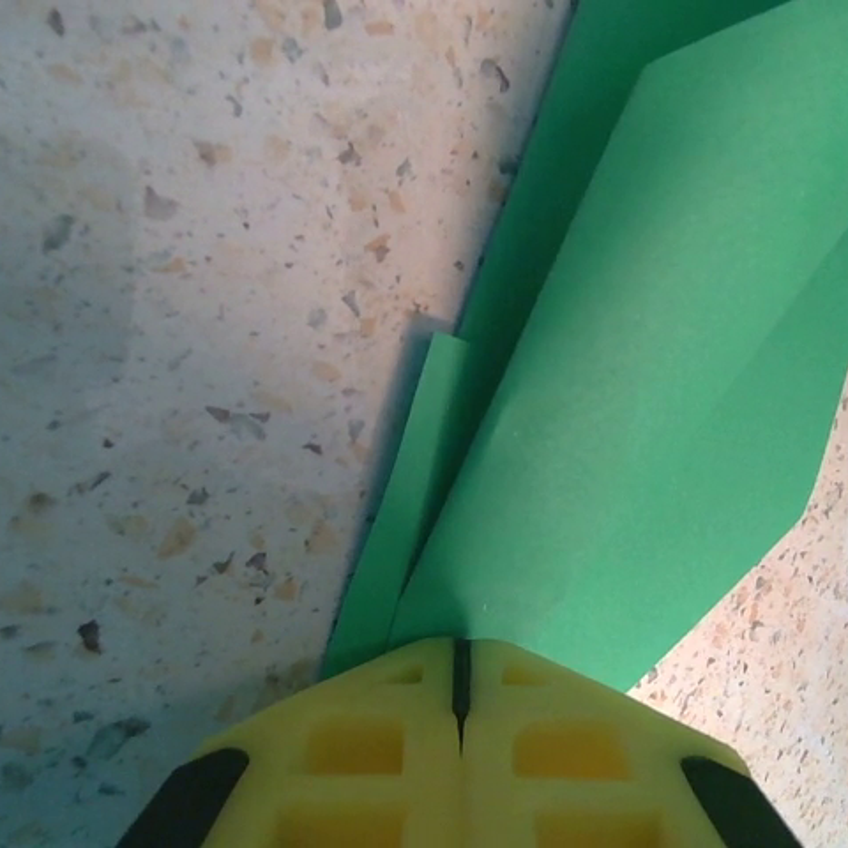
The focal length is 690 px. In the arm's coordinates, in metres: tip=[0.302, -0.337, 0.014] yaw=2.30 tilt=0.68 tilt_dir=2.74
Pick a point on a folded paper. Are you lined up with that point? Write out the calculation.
Folded paper: at (668, 354)
Spot straight below the gripper: (448, 664)
Offset right in the image: about 0.030 m
Offset up in the image: about 0.042 m
Image right, in the arm's axes = (cos(yaw), sin(yaw)) = (cos(2.30), sin(2.30)) = (-0.666, 0.746)
Image up, in the arm's axes = (-sin(yaw), cos(yaw)) = (-0.746, -0.666)
Move = offset right * image right + offset up * image up = 0.030 * (-0.666, 0.746) + 0.042 * (-0.746, -0.666) = (-0.051, -0.006) m
Target = tip + move = (0.302, -0.337) + (-0.051, -0.006) = (0.251, -0.343) m
Distance to move = sqrt((-0.051)^2 + (-0.006)^2) = 0.051 m
Lined up (within 0.02 m)? 0.051 >= 0.02, so no
